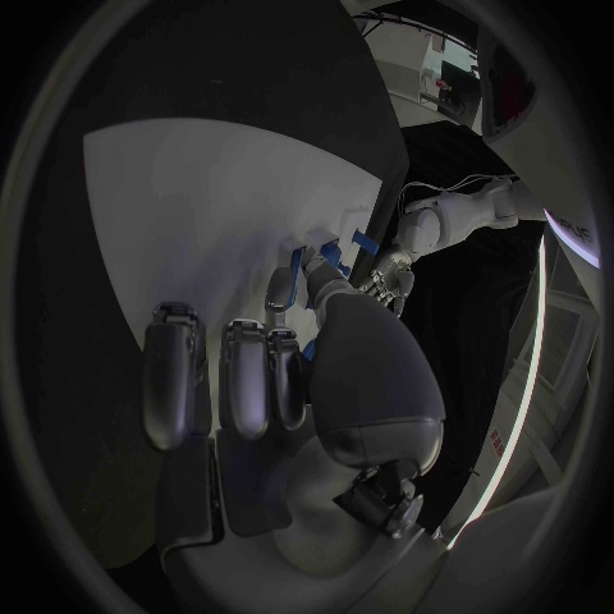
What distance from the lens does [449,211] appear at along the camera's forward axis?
0.320 metres

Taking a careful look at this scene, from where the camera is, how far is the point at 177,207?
63 mm

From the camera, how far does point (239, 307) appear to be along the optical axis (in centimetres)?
13.3

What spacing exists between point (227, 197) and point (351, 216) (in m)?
0.190

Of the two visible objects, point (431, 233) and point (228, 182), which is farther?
point (431, 233)

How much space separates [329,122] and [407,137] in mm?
1357

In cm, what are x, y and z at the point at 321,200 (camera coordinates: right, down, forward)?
(1.9, -8.5, 15.9)

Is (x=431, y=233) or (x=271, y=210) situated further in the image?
(x=431, y=233)

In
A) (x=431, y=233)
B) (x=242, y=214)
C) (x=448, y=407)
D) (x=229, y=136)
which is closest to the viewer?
(x=229, y=136)

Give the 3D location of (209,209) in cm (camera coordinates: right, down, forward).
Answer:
(-4.9, -4.1, 7.8)

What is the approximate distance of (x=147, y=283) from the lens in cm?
6.5

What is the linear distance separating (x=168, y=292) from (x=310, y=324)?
0.259m

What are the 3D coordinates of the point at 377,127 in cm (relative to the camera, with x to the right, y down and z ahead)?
(11.0, -20.8, 18.4)

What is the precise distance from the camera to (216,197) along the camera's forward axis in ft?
0.257

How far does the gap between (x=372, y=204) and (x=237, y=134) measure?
0.309 m

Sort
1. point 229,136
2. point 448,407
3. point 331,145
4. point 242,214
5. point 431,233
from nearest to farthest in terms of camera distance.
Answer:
1. point 229,136
2. point 242,214
3. point 331,145
4. point 431,233
5. point 448,407

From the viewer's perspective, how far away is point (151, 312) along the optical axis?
7.2cm

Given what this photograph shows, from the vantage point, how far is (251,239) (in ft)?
0.369

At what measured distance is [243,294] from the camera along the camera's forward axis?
0.427 ft

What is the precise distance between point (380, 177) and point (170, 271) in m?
0.359

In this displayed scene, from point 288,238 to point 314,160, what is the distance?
58 millimetres

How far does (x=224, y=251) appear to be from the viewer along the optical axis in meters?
0.098

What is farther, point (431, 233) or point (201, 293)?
point (431, 233)
